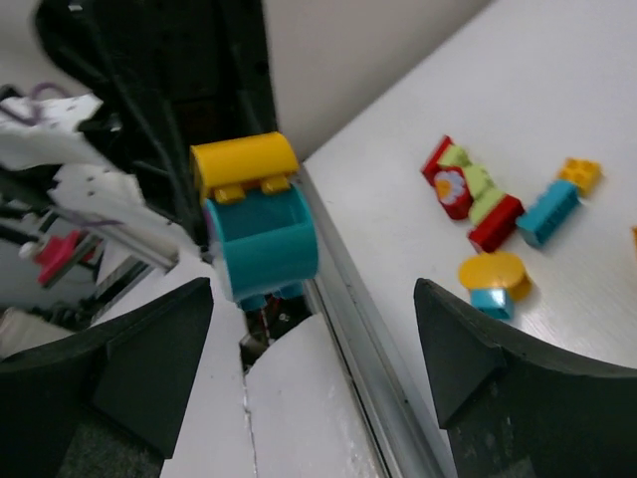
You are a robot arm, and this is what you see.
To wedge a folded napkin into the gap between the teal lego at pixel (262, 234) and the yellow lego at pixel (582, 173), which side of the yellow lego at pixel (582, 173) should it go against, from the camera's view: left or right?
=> left
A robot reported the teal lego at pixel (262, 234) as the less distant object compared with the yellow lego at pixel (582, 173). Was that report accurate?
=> yes
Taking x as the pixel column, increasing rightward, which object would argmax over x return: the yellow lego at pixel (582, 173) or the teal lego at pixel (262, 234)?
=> the yellow lego
